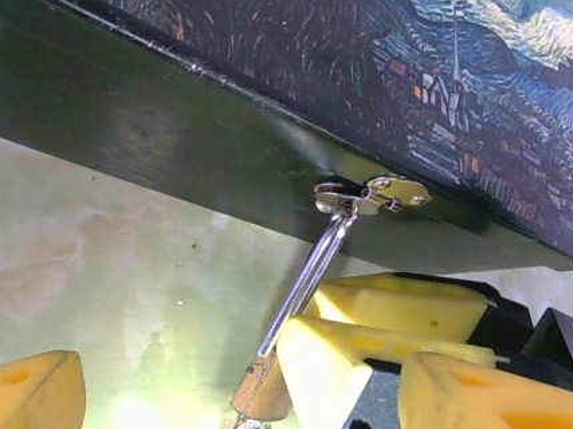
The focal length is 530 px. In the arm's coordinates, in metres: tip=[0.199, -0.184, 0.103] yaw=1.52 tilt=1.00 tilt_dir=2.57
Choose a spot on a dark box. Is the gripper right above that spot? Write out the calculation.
Dark box: at (224, 34)
Spot straight below the gripper: (66, 344)
Error right in the picture ≈ -0.004 m
Error up in the picture ≈ 0.065 m
Picture right, in the arm's axes = (cos(yaw), sin(yaw)) = (cos(1.52), sin(1.52)) = (0.051, 0.999)
Picture up, in the arm's axes = (-sin(yaw), cos(yaw)) = (-0.999, 0.051)
Move = error right × picture right + error up × picture up = -0.004 × (0.051, 0.999) + 0.065 × (-0.999, 0.051) = (-0.065, -0.001) m
Goal = tip + move = (0.199, -0.184) + (-0.065, -0.001) = (0.134, -0.185) m
Length of the move = √((-0.065)² + (-0.001)²) = 0.065 m
Lined up (within 0.02 m)? 0.065 ≥ 0.02, so no
